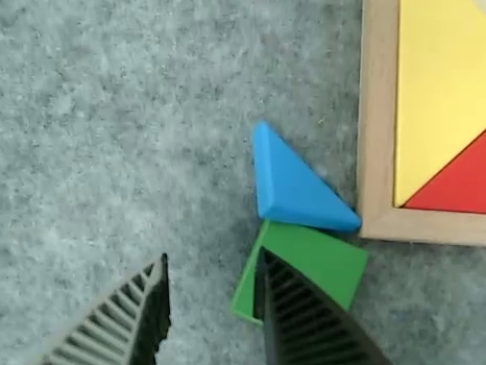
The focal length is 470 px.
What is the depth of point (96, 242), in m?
0.163
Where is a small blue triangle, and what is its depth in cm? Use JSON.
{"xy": [292, 195], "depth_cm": 14.8}
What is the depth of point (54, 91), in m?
0.168
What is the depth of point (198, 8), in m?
0.172
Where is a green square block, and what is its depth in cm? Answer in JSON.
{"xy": [329, 261], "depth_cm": 15.1}
